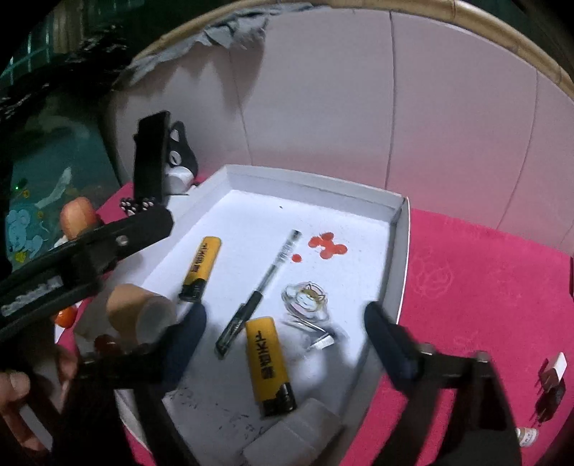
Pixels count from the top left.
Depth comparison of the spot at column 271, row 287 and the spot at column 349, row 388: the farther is the spot at column 271, row 287.
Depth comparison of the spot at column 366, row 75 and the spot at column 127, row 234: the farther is the spot at column 366, row 75.
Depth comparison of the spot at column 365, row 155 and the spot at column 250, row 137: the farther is the spot at column 250, row 137.
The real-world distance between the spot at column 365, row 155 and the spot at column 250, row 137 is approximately 15.9 cm.
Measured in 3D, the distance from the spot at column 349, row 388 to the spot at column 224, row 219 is 23.8 cm.
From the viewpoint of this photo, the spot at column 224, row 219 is 28.0 cm away.
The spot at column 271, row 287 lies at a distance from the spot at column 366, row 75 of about 24.5 cm.
